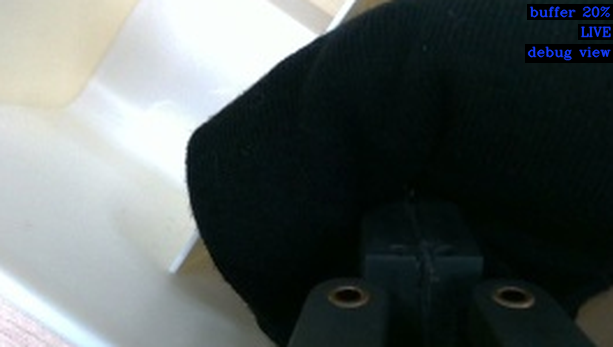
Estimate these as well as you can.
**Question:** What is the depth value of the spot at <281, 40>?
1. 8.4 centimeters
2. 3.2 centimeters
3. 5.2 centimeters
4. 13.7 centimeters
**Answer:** 4.

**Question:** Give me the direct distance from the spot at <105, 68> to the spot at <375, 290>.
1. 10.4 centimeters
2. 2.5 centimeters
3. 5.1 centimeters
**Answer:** 1.

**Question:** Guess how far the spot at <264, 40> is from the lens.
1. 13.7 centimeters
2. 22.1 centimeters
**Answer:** 1.

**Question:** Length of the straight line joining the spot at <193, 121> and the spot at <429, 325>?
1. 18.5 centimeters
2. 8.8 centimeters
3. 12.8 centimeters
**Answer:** 2.

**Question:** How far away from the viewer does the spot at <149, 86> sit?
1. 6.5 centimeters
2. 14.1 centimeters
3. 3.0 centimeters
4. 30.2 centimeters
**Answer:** 2.

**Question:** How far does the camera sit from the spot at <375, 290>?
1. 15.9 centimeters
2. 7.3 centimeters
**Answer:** 2.

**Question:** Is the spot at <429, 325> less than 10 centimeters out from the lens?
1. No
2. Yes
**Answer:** 2.

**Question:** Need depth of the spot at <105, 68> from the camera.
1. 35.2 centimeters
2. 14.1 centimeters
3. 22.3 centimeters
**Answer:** 2.

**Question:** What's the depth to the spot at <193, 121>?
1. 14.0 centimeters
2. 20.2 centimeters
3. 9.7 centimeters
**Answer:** 1.

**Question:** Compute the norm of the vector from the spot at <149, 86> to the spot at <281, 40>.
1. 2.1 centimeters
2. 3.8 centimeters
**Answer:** 2.

